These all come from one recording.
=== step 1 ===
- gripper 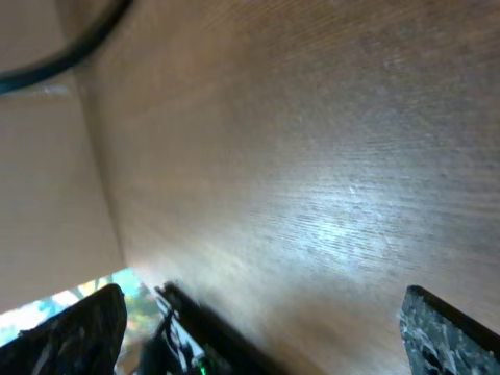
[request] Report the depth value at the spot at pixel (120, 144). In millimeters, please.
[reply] About 501 mm
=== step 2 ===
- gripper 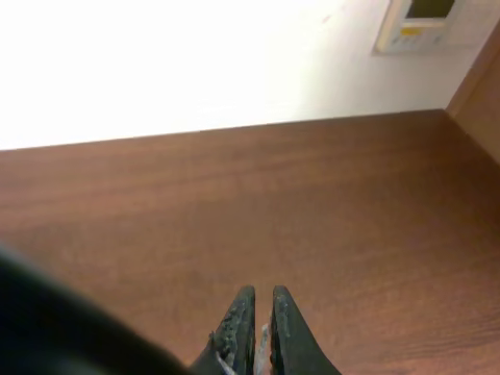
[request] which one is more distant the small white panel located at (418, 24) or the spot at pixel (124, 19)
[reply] The small white panel located at (418, 24)
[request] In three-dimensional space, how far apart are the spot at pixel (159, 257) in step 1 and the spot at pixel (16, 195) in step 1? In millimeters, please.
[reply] About 389 mm
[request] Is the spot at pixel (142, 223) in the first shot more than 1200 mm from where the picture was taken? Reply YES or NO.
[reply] NO
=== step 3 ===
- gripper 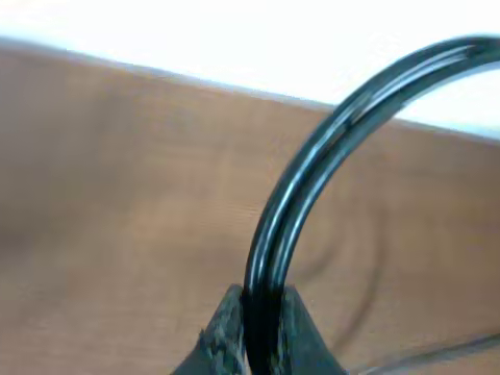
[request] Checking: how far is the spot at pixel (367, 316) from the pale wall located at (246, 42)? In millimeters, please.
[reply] About 223 mm
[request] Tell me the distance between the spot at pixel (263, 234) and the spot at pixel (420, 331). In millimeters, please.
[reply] About 212 mm
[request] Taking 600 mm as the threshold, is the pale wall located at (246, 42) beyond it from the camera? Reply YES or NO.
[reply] NO
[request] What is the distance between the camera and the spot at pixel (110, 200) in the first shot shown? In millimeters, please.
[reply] About 693 mm
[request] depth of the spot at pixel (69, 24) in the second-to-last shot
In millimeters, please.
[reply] About 405 mm
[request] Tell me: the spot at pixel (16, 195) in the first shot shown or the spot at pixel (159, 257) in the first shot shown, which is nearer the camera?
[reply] The spot at pixel (159, 257) in the first shot shown
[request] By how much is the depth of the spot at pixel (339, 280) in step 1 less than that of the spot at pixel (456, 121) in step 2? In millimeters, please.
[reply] 512 mm
